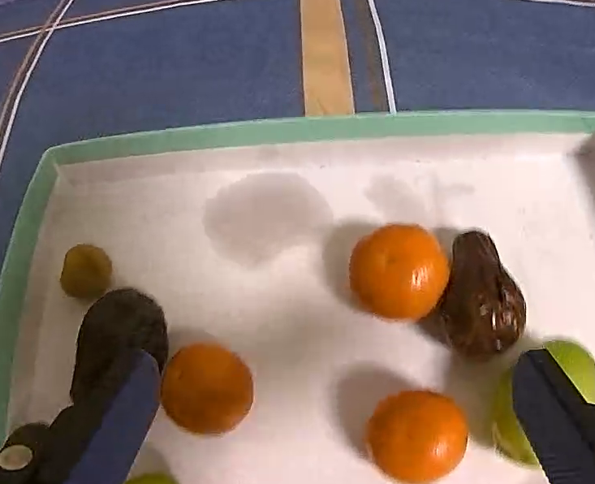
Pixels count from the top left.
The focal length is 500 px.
How far is the tray @ (9, 263) located from point (312, 178) (m)?
=> 0.151 m
please estimate depth for the tray @ (9, 263)
(in m)
=> 0.202 m
How far is point (509, 246) away from point (218, 285) (m)?
=> 0.132 m
